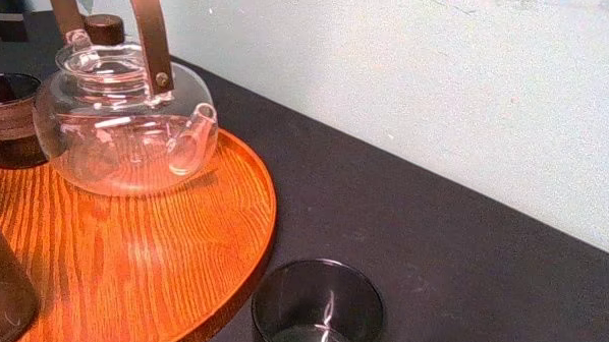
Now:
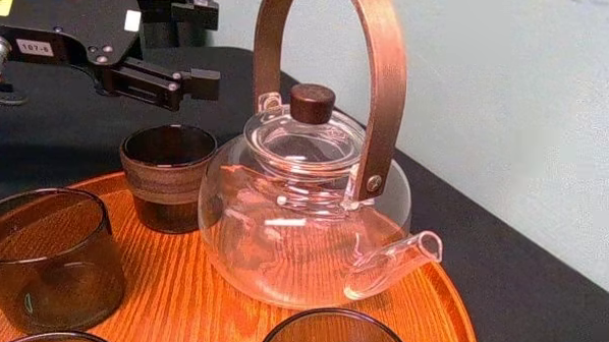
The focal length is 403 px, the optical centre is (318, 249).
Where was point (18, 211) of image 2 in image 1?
out of view
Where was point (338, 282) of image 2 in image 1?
[165, 164]
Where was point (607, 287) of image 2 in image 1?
[382, 147]
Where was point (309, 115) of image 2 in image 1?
[103, 37]
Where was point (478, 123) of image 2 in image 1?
[275, 42]
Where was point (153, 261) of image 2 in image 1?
[10, 189]
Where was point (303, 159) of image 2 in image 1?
[111, 72]
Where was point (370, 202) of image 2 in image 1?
[168, 97]
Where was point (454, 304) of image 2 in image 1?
[260, 169]
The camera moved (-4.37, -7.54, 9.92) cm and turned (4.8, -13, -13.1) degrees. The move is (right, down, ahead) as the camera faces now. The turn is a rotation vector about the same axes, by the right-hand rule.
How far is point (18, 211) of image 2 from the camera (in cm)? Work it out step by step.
In image 1: out of view, so can't triangulate
Estimated depth ~ 22.7 cm
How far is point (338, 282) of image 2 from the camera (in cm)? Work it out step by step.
In image 1: (165, 164)
Lens distortion: small
With the camera's turn undone = (165, 164) rotated by (-4.8, 13, 13.1) degrees = (281, 182)
Disparity in y = 182 - 282 = -100 px
Pixels from centre = 182 - 249 = -67 px
Depth = (focal length * move down - pixels from centre * move ahead) / disparity = (403 * (-7.54) - (-67) * 9.92) / (-100) = (-3038.62 - (-664.64)) / (-100) = -2373.98 / (-100) = 23.7 cm
